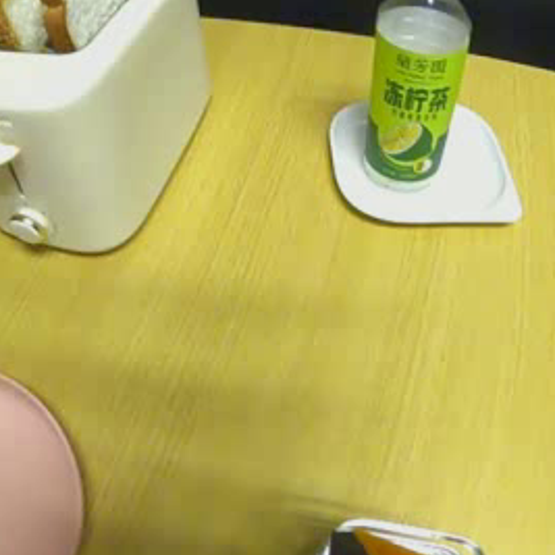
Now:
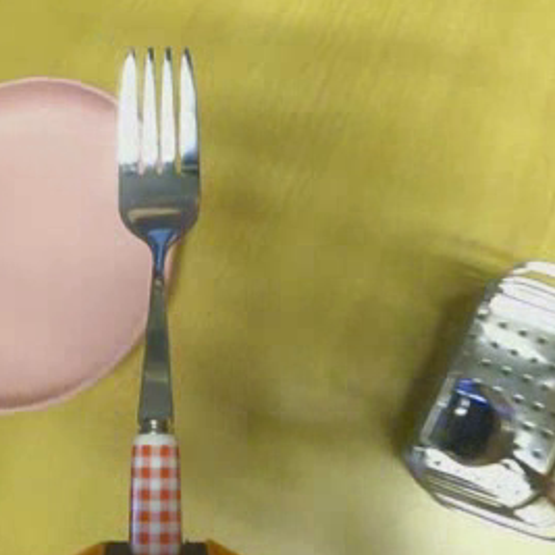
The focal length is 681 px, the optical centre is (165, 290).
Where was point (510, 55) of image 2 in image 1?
[345, 329]
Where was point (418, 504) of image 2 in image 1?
out of view
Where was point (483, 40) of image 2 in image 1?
[321, 318]
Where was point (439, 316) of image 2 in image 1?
out of view
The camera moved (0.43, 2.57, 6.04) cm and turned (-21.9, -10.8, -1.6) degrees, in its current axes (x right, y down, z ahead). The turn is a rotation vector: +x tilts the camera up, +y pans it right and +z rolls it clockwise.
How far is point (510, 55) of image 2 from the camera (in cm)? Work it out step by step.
Same point in image 1: (345, 329)
Lens distortion: too large to triangulate
Depth by eye ≈ 32.6 cm
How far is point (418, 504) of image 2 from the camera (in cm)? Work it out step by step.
Same point in image 1: out of view, so can't triangulate
Depth by eye ≈ 28.9 cm
